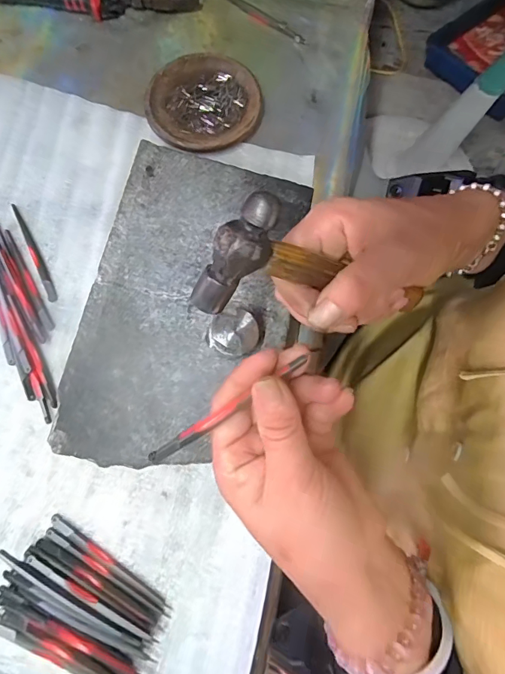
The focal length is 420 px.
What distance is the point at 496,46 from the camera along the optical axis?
1.093 m

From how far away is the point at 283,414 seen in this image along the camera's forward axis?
0.720 feet

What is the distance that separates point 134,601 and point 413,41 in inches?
55.07

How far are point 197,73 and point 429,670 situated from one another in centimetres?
48.6

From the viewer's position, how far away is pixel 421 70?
108.5cm

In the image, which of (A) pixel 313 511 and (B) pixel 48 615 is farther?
(B) pixel 48 615

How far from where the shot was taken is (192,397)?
30.2 centimetres

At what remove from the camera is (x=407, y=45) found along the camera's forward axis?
1111 mm

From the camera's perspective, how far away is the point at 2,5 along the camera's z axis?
393 millimetres

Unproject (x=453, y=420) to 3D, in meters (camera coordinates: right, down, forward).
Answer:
(0.128, 0.051, 0.292)

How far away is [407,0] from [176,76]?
1100 millimetres

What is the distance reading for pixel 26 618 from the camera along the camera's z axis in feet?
1.014

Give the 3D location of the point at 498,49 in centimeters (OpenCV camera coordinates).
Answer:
(66.9, -78.6, 110.2)

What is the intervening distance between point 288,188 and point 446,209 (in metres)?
0.141

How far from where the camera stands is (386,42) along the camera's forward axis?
1089mm

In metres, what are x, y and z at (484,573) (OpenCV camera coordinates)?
(0.110, 0.111, 0.228)

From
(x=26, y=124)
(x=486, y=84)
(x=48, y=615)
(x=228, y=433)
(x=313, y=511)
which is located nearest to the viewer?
(x=313, y=511)

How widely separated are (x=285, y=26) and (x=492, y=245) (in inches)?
13.38

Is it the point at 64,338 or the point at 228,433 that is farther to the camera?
the point at 64,338

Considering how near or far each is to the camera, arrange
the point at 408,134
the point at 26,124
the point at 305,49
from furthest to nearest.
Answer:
the point at 408,134 → the point at 305,49 → the point at 26,124

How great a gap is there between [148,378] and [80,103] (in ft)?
0.970

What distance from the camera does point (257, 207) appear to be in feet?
0.581

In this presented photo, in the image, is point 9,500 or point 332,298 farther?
point 9,500
